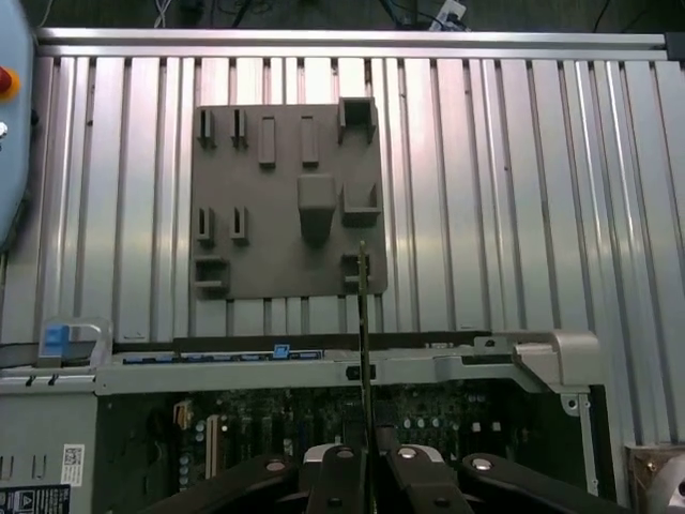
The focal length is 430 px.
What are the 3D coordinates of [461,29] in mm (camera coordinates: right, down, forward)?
(405, -781, 1404)

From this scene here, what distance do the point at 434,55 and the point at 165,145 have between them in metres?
0.332

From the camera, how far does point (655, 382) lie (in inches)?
18.22

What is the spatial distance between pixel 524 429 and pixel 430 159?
29.8 cm

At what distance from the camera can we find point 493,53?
51.1 centimetres

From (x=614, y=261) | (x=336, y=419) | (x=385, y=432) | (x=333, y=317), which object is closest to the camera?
(x=385, y=432)

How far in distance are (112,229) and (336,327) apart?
0.262m

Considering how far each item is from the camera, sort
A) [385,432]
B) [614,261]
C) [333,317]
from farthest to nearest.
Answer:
[614,261]
[333,317]
[385,432]

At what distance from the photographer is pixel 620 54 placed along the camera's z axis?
1.708 feet

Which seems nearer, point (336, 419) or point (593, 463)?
point (593, 463)

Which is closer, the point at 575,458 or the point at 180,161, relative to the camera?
the point at 575,458

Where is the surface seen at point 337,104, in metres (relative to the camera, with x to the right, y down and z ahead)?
(-0.003, -0.181, 0.483)

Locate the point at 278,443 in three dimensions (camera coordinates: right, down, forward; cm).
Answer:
(-6.0, 17.7, 41.3)

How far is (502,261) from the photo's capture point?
47.3 centimetres

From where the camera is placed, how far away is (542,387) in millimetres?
300

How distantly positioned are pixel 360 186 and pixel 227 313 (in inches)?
7.79

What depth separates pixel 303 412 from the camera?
1.381ft

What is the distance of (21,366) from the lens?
0.926 feet

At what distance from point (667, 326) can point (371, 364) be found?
0.396 meters

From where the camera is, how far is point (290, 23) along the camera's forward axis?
1.416 metres

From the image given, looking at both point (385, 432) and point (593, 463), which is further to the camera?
point (593, 463)

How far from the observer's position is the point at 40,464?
0.875ft

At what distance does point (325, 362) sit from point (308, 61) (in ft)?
1.222
